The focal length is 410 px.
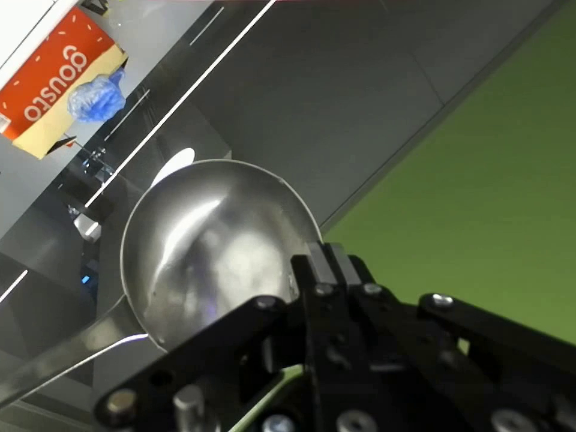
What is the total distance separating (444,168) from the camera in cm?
224.8

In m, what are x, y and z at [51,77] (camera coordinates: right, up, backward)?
(-0.812, 0.479, -1.338)

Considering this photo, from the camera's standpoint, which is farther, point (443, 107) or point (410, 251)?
point (443, 107)

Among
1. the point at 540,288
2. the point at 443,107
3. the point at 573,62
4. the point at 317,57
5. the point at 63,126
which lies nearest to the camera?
the point at 63,126

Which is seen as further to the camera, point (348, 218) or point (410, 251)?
point (348, 218)

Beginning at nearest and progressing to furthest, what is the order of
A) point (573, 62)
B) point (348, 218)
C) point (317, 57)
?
point (573, 62) < point (348, 218) < point (317, 57)

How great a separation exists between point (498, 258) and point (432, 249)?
11.84 inches

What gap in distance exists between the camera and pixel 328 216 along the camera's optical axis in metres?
2.551

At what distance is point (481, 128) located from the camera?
220.8cm

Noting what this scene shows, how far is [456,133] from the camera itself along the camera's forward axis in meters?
2.307

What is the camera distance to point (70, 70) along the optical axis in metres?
1.357

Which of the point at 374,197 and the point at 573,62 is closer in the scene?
the point at 573,62

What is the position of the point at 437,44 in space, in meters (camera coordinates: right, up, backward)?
(0.879, 1.021, -2.537)

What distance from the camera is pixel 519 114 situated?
6.838ft

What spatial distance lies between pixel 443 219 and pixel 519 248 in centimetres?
38.6

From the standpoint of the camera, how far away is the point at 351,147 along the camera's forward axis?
2.639 m

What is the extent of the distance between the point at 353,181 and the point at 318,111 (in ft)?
2.273

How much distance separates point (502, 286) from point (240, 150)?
2187 millimetres

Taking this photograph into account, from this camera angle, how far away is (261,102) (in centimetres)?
343.9

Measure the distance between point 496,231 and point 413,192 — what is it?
0.536 meters

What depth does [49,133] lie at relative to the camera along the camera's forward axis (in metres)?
1.344

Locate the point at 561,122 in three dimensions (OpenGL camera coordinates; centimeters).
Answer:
(118.5, 41.0, -192.1)

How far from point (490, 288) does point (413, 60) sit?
59.95 inches
